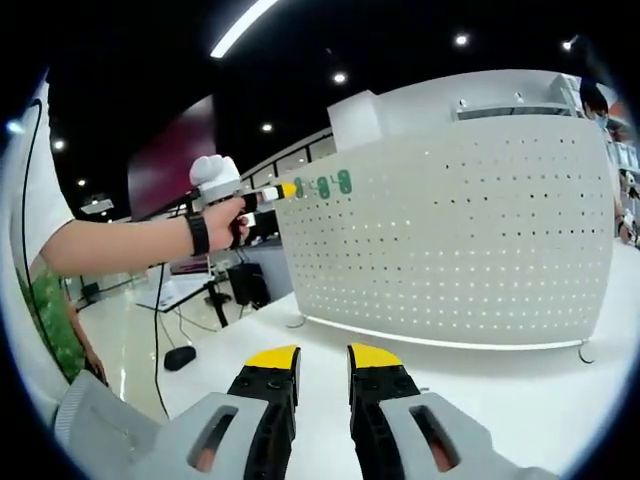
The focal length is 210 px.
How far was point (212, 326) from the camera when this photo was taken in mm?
2174

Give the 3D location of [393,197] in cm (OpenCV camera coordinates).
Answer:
(11.2, -8.0, 32.0)

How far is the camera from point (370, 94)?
7.418 ft

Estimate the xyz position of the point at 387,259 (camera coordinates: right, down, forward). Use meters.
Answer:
(0.112, 0.021, 0.357)

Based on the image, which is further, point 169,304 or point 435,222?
point 169,304

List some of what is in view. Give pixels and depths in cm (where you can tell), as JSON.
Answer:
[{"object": "white desk", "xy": [520, 385]}, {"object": "green hooks", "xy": [346, 181], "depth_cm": 36.8}, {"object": "pegboard", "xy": [459, 240], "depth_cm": 26.8}]

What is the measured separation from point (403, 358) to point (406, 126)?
2.843 meters

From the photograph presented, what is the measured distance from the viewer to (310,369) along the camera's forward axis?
0.346 meters

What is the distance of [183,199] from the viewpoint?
0.611 metres

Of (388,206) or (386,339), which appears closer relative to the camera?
(388,206)

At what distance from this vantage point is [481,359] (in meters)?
0.242

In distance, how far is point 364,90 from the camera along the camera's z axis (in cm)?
243.5

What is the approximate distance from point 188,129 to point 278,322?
2.349ft

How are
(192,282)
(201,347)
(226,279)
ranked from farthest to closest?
(226,279) > (192,282) > (201,347)

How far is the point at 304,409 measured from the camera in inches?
9.82

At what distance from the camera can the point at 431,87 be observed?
74.86 inches

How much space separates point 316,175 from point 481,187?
0.301 metres

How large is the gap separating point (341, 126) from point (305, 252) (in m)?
2.738
